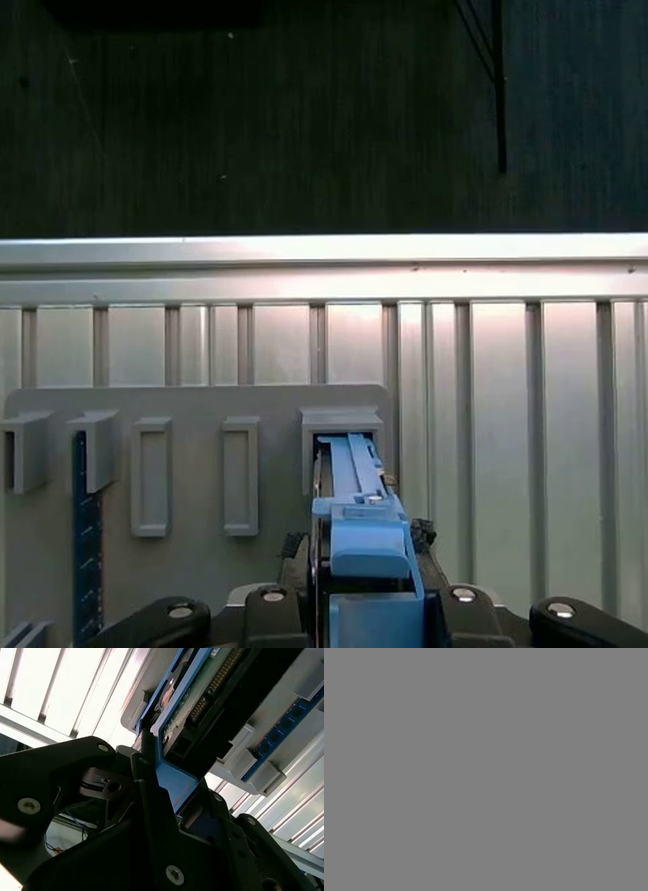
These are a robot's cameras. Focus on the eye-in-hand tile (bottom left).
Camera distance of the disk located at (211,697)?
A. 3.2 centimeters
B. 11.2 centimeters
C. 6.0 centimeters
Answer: B. 11.2 centimeters
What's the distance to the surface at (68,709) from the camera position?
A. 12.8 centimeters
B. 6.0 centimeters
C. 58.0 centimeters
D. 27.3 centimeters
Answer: D. 27.3 centimeters
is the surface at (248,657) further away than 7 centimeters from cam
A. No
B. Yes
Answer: B. Yes
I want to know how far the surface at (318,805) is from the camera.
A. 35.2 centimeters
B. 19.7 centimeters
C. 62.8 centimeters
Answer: A. 35.2 centimeters
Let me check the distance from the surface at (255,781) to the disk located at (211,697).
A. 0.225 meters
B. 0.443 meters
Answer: A. 0.225 meters
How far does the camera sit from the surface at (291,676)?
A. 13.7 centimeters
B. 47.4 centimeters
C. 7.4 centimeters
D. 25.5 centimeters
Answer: D. 25.5 centimeters
